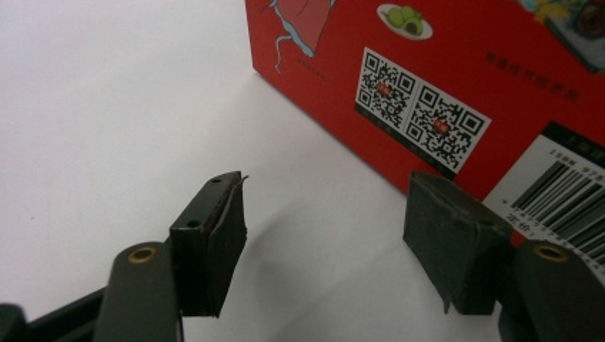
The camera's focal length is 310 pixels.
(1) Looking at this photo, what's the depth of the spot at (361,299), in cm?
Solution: 10.0 centimetres
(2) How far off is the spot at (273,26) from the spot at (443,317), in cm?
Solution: 12.0 centimetres
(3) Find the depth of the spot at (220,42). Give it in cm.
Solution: 18.4 centimetres
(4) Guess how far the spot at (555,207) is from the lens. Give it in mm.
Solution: 66 millimetres
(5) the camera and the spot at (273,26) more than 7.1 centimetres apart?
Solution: yes
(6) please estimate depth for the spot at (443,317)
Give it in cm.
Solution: 9.7 centimetres
